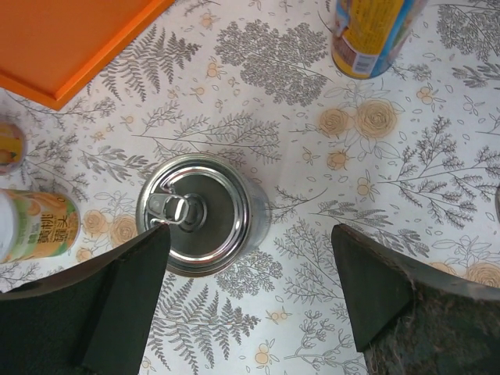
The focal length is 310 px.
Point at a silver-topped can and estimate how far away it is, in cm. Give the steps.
Location: (214, 208)
Opposite edges: (164, 162), (236, 258)
Size in the image = sqrt((236 - 164)^2 + (258 - 162)^2) = 120 px
Physical size ≈ 8.4 cm
Distance from the camera = focal length * physical size / size in the image = 310 * 8.4 / 120 = 21.7 cm
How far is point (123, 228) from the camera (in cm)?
33.6
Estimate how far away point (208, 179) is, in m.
0.212
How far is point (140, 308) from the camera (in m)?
0.108
